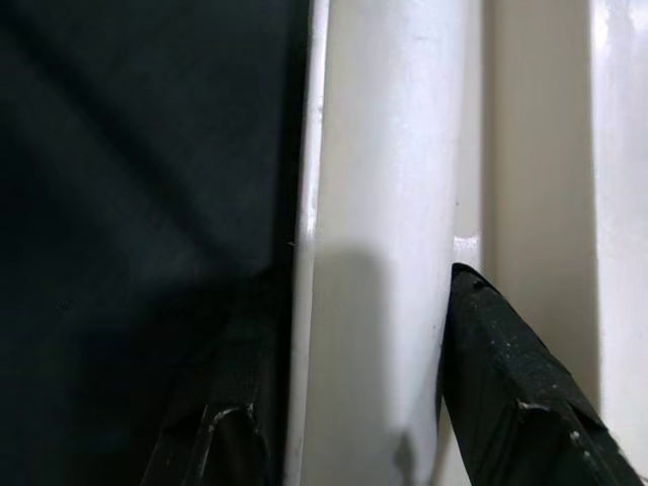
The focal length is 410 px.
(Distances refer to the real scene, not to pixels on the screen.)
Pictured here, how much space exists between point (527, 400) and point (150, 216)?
95 mm

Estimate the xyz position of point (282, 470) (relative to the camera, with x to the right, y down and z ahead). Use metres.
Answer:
(-0.008, 0.043, 0.076)

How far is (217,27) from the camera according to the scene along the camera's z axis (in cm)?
11.9

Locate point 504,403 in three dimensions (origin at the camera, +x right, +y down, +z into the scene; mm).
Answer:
(27, 25, 63)

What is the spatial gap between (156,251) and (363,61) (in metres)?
0.07

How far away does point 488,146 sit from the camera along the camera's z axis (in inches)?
4.74

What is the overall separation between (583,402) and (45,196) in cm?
12.6

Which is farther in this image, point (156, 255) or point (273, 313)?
point (156, 255)

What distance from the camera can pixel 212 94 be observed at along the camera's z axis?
0.381 ft

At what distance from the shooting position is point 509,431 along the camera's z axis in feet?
0.20

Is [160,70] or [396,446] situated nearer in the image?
[396,446]

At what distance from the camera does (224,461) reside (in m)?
0.06

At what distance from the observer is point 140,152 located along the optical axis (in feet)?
0.37

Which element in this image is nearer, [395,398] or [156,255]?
[395,398]

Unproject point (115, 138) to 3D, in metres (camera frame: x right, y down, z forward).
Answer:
(-0.057, -0.027, 0.113)

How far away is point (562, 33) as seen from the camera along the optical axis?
10.3 centimetres

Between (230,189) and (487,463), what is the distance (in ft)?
0.28

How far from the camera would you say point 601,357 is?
0.270 feet

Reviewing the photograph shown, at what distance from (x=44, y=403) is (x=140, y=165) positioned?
64 mm

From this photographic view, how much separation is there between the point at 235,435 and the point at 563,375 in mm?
51

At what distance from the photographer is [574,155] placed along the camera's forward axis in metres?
0.10
